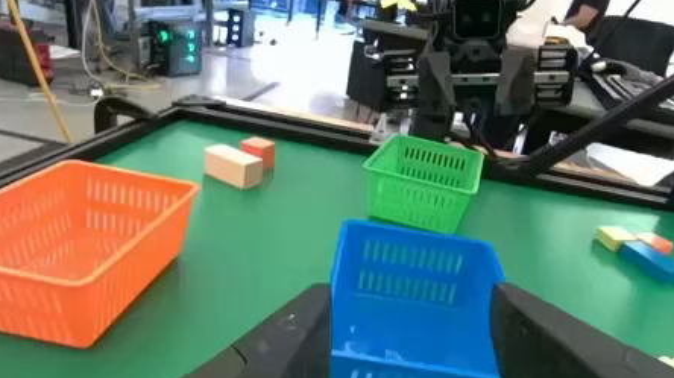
Input: Is the small tan block at (233,166) leftward or rightward of the gripper? Use a full sentence.
Output: To center on the small tan block at (233,166), the arm must translate left.
Input: Is the small tan block at (233,166) still farther away than 30 inches along the line the tool tip is pointing?
Output: nope
